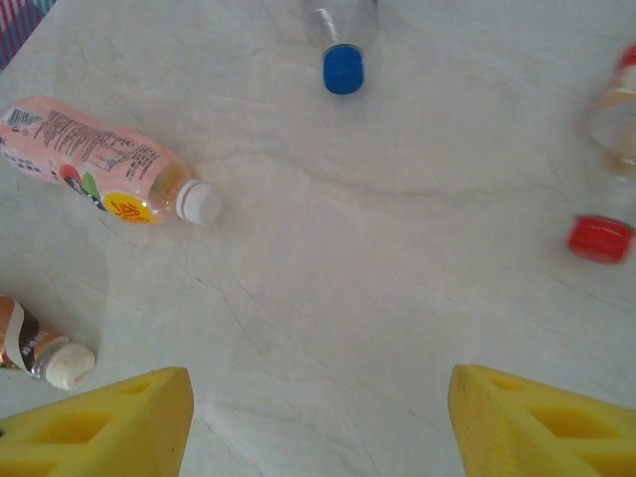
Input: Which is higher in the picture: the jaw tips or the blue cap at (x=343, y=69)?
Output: In the picture, the blue cap at (x=343, y=69) appears higher than the jaw tips.
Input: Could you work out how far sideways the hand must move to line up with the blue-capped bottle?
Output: 0.7 inches right or so.
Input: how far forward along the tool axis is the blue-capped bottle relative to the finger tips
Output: Roughly 10.2 inches.
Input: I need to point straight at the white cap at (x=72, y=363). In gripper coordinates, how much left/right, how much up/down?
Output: In gripper coordinates, pointing the fingers straight at the white cap at (x=72, y=363) calls for a shift of 7.4 inches left and 5.7 inches down.
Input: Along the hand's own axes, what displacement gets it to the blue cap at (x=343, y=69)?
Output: Roughly 0.7 inches right, 2.3 inches up and 9.4 inches forward.
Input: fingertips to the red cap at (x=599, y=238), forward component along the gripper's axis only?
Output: 5.0 inches more.
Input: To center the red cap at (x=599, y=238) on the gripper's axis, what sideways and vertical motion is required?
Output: To center the red cap at (x=599, y=238) on the tool axis, the gripper moves 6.2 inches right and 0.9 inches down.
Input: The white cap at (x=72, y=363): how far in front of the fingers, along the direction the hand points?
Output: Approximately 6.2 inches.
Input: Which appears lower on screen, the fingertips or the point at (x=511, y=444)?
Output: In the 2D image, the point at (x=511, y=444) appears lower than the fingertips.
